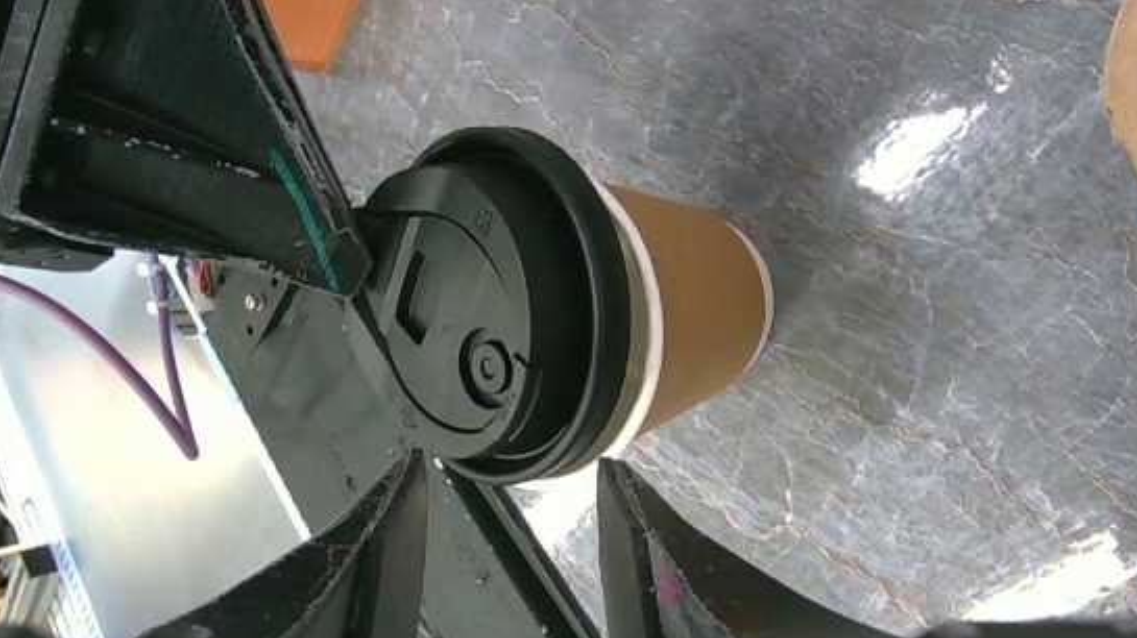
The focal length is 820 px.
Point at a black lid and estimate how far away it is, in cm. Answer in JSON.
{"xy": [495, 307], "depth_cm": 18.2}
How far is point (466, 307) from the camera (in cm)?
18.9
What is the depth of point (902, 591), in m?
0.247
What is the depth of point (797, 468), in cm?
26.5
